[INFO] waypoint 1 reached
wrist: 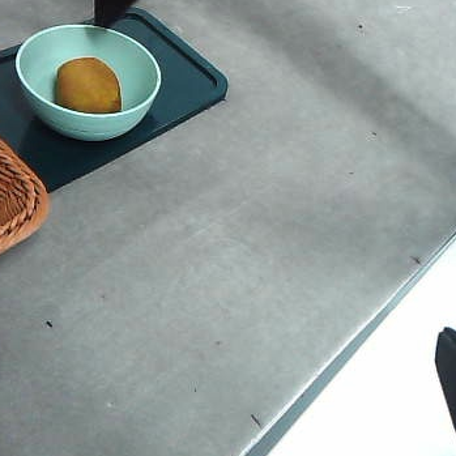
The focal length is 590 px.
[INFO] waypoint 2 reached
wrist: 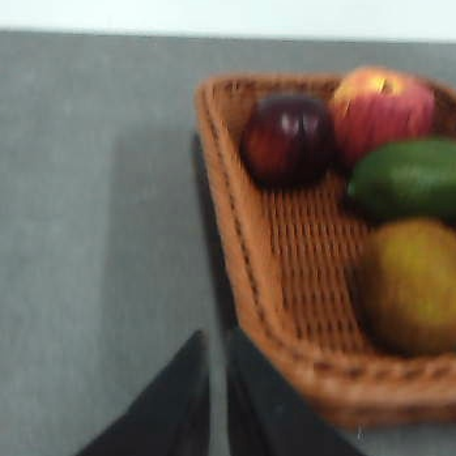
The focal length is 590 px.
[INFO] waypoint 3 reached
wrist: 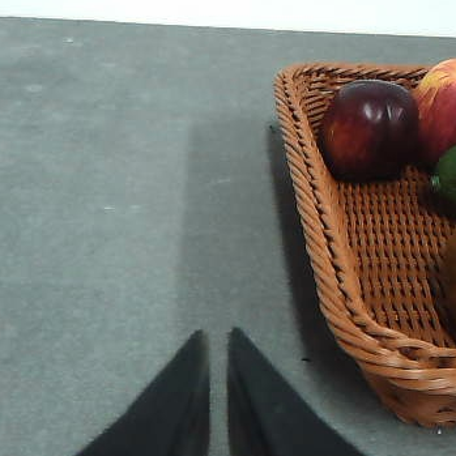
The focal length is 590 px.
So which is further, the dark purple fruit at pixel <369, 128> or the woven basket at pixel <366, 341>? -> As for the dark purple fruit at pixel <369, 128> and the woven basket at pixel <366, 341>, the farther away is the dark purple fruit.
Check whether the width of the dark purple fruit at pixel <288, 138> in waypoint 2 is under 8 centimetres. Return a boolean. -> True
